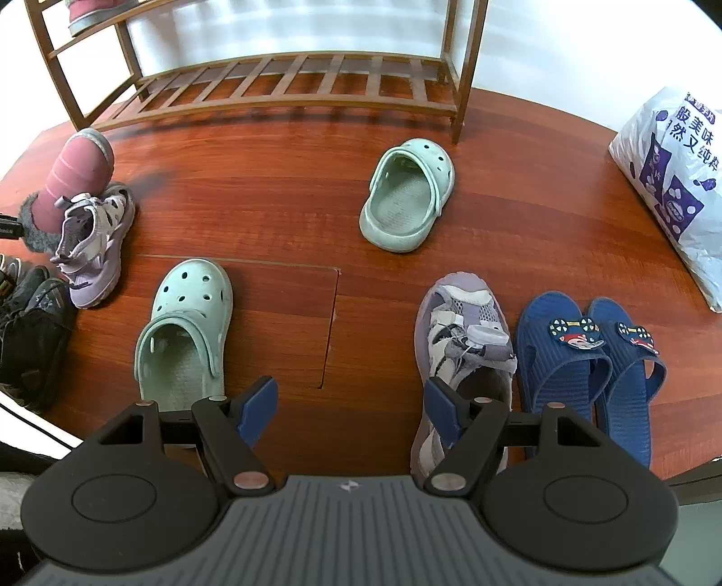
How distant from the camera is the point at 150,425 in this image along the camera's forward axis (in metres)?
0.070

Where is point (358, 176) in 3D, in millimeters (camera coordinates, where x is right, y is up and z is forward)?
(9, 155, 400)

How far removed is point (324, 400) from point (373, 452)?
5.9 centimetres

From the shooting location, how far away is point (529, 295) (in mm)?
319

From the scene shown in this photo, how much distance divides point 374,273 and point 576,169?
0.413 meters

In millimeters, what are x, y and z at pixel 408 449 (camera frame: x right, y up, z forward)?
(46, -119, 249)

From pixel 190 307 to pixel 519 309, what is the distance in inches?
12.16

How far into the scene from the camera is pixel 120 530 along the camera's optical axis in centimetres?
3.5

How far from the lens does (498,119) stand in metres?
0.492

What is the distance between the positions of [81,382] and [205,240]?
8.47 inches

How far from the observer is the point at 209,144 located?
0.448 metres

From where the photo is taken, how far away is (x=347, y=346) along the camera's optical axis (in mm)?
292

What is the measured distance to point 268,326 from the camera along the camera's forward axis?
30.1cm

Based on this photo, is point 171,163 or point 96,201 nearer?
point 96,201

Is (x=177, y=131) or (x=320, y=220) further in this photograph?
(x=177, y=131)

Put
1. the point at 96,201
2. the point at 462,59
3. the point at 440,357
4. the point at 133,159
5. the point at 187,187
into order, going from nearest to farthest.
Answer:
the point at 440,357, the point at 96,201, the point at 187,187, the point at 133,159, the point at 462,59

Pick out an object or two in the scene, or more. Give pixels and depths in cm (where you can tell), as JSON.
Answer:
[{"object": "printed bag", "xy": [672, 180]}, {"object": "slatted wooden shoe rack", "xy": [280, 85], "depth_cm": 44.6}, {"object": "mint clog", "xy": [185, 329]}]

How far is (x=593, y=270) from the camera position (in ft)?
1.107
